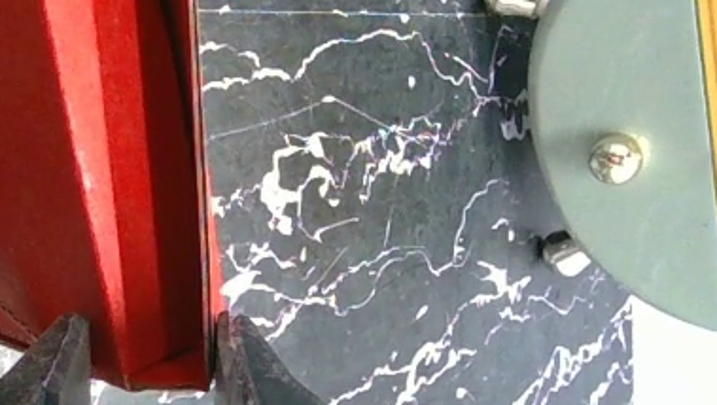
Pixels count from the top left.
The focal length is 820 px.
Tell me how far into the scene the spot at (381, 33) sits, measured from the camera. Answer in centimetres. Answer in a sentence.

From the lens, the spot at (381, 33) is about 34.6 cm away.

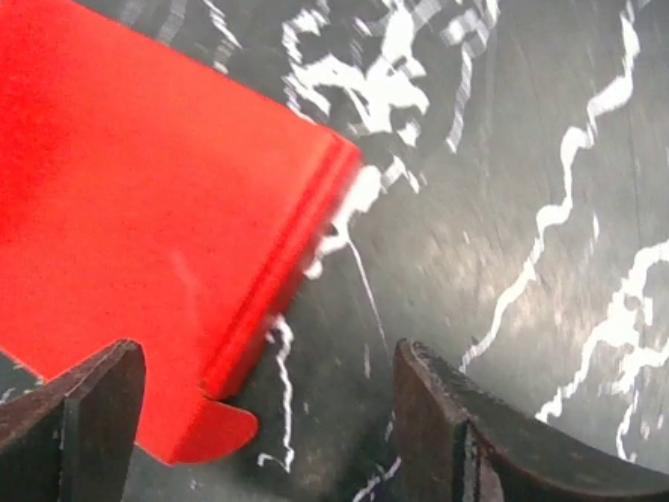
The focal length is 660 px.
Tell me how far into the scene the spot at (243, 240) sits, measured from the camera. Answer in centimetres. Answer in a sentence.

From the lens, the spot at (243, 240) is about 18.1 cm away.

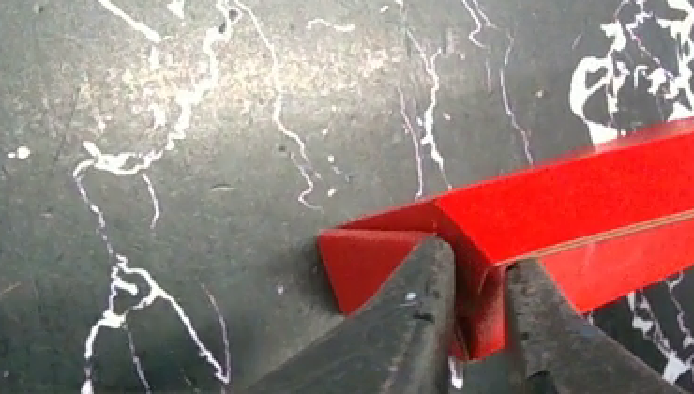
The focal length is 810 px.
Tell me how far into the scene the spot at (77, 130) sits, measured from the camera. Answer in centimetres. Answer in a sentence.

From the lens, the spot at (77, 130) is about 21.0 cm away.

